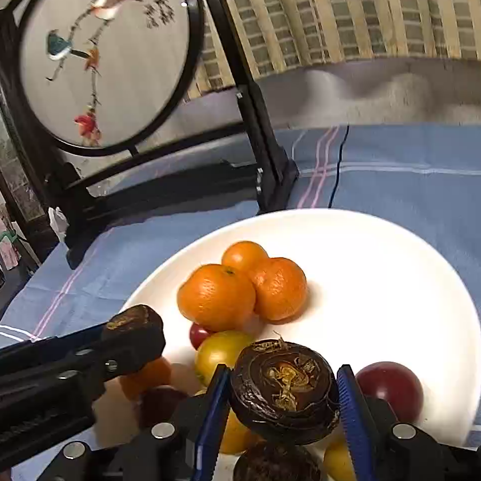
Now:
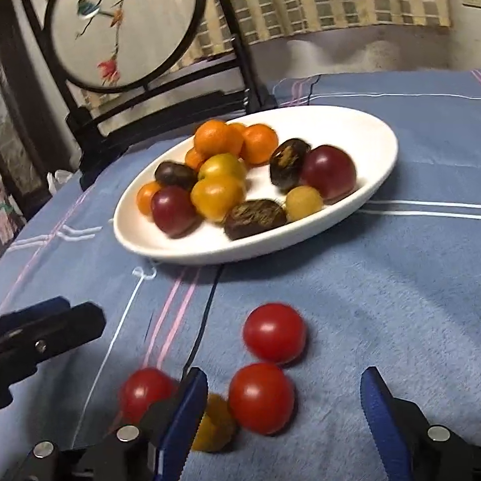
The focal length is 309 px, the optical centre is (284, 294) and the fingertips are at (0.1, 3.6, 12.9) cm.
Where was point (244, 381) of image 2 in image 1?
out of view
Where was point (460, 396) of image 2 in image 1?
out of view
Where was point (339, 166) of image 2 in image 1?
[400, 395]
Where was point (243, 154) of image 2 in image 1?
[257, 309]
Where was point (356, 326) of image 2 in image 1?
out of view
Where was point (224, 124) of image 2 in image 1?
[230, 270]
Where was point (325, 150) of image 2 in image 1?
[384, 378]
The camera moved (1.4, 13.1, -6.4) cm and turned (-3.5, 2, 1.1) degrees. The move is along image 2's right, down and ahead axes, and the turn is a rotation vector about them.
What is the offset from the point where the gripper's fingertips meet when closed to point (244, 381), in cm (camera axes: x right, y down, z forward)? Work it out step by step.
In image 1: out of view, so can't triangulate
Depth by eye ≈ 12.3 cm
Right of the camera ≈ -1.7 cm
Down from the camera ≈ 3.6 cm
Offset = (right, down, depth) - fingertips = (-1.7, 3.6, 12.3) - (0.1, 3.6, 12.9) = (-1.8, 0.0, -0.6) cm
If I closed now, would that point be between the fingertips? yes
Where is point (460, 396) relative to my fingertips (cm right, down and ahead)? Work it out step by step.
In image 1: out of view, so can't triangulate
Depth by eye ≈ 11.6 cm
Right of the camera ≈ 7.8 cm
Down from the camera ≈ 4.5 cm
Offset = (right, down, depth) - fingertips = (7.8, 4.5, 11.6) - (0.1, 3.6, 12.9) = (7.7, 0.9, -1.3) cm
If I closed now, would that point be between the fingertips? no
